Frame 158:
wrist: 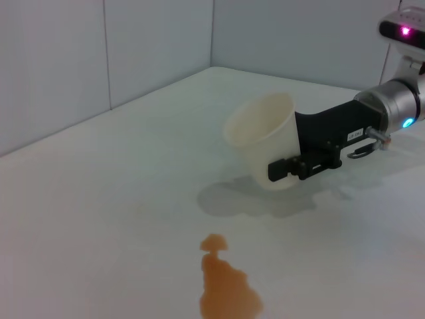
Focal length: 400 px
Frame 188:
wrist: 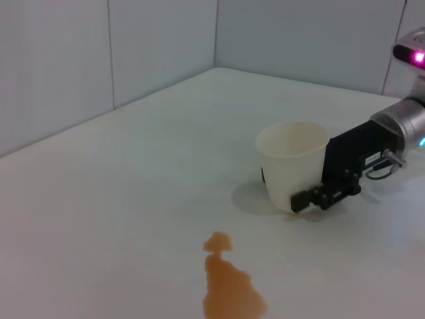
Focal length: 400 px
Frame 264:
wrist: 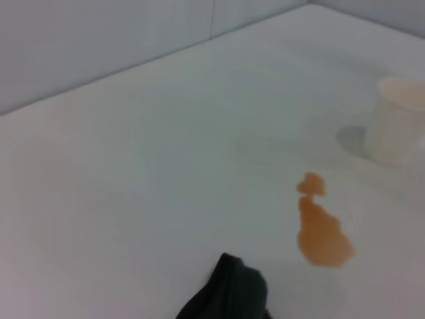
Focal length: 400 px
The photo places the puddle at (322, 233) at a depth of 359 millimeters.
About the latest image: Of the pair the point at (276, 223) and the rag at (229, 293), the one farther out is the point at (276, 223).
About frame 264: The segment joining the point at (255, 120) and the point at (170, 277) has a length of 253 millimeters.
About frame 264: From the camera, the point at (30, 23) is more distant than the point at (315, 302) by 114 millimeters.
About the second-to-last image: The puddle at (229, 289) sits 329 millimeters from the camera.
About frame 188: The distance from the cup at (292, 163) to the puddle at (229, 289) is 140 millimeters.
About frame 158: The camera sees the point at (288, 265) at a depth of 360 millimeters.
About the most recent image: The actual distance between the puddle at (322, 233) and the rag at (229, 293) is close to 113 millimeters.
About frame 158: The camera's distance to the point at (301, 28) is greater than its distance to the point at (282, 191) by 391 millimeters.
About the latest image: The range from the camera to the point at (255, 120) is 496 millimeters.
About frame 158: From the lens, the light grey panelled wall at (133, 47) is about 679 millimeters away.
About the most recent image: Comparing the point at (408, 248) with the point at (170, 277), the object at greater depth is the point at (408, 248).
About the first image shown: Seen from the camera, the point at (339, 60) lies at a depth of 857 millimeters.
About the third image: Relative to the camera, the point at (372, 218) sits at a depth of 382 millimeters.
